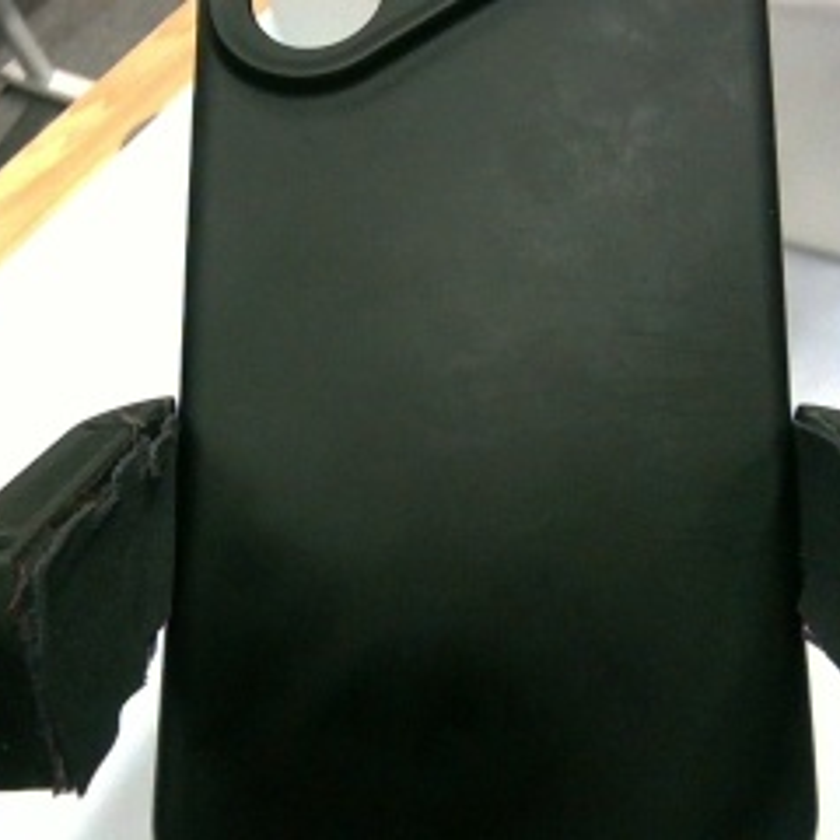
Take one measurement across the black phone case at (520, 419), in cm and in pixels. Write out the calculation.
Actual size ≈ 6.9 cm
Edge pixels: (183, 419), (785, 419)
Size in pixels = 785 - 183 = 602 px
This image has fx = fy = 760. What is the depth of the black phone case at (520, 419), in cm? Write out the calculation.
Distance = focal length × actual size / size in pixels = 760 × 6.9 / 602 = 8.7 cm
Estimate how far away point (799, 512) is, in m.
0.084
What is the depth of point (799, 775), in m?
0.083
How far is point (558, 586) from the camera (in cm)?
8.4
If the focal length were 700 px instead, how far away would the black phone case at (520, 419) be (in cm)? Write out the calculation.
Distance = focal length × actual size / size in pixels = 700 × 6.9 / 602 = 8.0 cm
